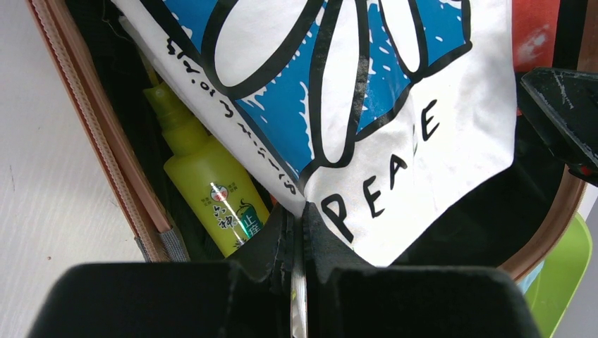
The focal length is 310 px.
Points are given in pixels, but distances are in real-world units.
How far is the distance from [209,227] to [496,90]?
244 millimetres

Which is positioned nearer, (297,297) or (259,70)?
(297,297)

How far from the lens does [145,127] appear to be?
6.46 inches

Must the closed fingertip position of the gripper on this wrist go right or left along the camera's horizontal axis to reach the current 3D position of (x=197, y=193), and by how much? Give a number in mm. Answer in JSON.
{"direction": "left", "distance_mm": 63}

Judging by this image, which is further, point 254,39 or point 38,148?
point 38,148

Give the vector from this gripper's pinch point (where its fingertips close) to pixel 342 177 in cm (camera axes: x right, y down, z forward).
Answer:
(2.4, -1.7, 3.0)

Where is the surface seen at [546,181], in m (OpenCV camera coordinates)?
(0.287, 0.006, 0.362)

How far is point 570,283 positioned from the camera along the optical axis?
559mm

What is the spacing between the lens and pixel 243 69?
5.59 inches

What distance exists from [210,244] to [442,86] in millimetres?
200

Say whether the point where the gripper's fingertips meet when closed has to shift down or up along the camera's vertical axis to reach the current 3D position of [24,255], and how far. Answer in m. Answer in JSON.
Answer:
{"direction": "down", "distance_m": 0.034}

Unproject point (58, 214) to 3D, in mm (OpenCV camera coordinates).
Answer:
(-165, 26, 206)

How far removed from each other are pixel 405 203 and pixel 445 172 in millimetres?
49

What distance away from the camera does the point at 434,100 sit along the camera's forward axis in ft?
0.722

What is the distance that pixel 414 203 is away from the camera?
0.221 m

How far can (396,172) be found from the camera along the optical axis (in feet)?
0.673

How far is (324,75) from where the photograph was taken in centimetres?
16.4

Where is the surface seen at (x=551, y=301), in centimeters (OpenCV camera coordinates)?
(45.8, 23.1, 56.8)

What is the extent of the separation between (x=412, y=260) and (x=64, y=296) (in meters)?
0.366

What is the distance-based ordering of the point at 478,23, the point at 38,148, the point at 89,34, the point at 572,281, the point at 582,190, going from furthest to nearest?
the point at 572,281 → the point at 582,190 → the point at 478,23 → the point at 38,148 → the point at 89,34

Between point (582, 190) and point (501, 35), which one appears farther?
point (582, 190)

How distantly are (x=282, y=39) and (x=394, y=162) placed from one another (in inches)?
4.14

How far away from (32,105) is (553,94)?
35.3 cm

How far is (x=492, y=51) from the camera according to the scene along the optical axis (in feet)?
0.782

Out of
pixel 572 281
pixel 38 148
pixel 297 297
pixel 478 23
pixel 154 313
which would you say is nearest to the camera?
pixel 154 313

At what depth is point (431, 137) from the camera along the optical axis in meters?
0.224

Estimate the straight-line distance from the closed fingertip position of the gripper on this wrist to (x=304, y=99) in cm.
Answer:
5.9
